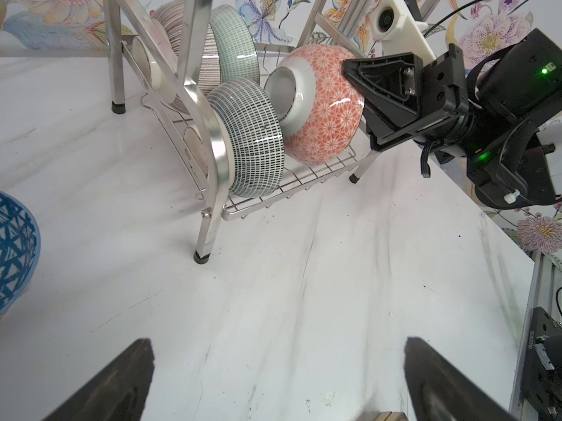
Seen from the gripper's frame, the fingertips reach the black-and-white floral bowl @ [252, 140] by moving 0.8 inches left, 1.5 inches up and 6.1 inches forward.
